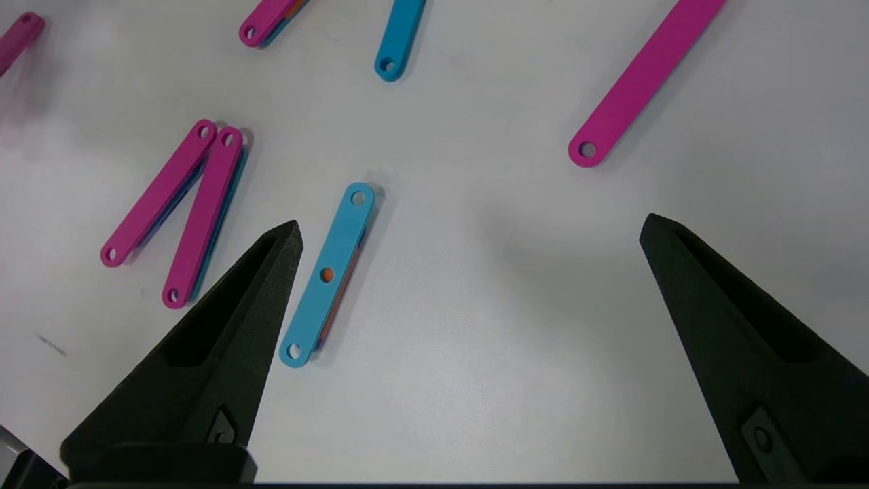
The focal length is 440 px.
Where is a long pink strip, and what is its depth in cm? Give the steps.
Position in the image: (225, 155)
Endpoints: (172, 308), (234, 127)
Apparent span = √((234 − 172)² + (308 − 127)²) = 191 px
Actual span ≈ 12.8 cm
Distance = focal length × actual span / apparent span = 440 × 12.8 / 191 = 29.5 cm
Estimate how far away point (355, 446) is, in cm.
26.1
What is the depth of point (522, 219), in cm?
25.2
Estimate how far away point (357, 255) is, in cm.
27.5
